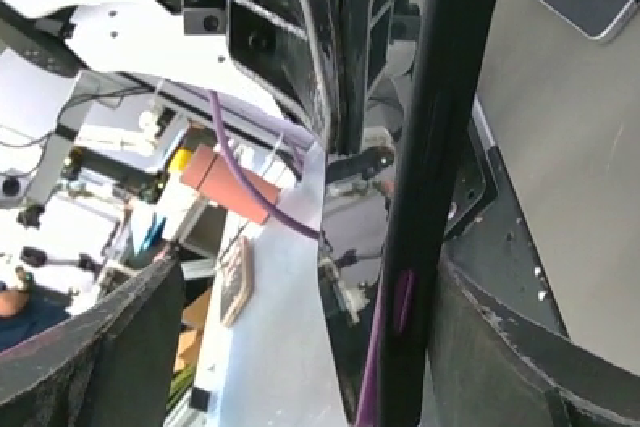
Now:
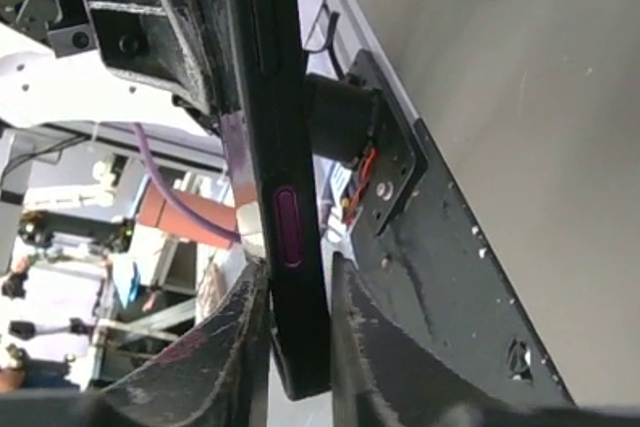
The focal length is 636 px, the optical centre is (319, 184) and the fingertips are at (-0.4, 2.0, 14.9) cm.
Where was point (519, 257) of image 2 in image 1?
[581, 309]
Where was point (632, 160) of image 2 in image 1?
out of view
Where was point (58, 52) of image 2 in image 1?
[187, 27]
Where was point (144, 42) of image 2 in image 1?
[272, 43]
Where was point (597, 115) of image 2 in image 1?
out of view
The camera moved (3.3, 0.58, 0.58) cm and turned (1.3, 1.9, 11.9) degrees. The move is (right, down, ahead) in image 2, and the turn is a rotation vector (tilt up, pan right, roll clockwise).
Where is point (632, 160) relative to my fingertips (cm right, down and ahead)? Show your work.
Same point in image 1: out of view, so can't triangulate
Estimated depth ≈ 26.0 cm
Right of the camera = (x − centre x) × depth ÷ focal length = (632 − 319) × 26.0 ÷ 636 = 12.8 cm
Down from the camera = (y − centre y) × depth ÷ focal length = (160 − 184) × 26.0 ÷ 636 = -1.0 cm
Offset = (right, down, depth) − fingertips = (12.8, -1.0, 26.0) − (-0.4, 2.0, 14.9) = (13.2, -3.0, 11.1) cm
Would the fingertips close on that exact spot? no
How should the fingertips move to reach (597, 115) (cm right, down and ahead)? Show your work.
Same point in image 1: out of view, so can't triangulate
Estimated depth ≈ 28.6 cm
Right of the camera = (x − centre x) × depth ÷ focal length = (597 − 319) × 28.6 ÷ 636 = 12.5 cm
Down from the camera = (y − centre y) × depth ÷ focal length = (115 − 184) × 28.6 ÷ 636 = -3.1 cm
Offset = (right, down, depth) − fingertips = (12.5, -3.1, 28.6) − (-0.4, 2.0, 14.9) = (12.9, -5.1, 13.7) cm
Would the fingertips close on that exact spot? no
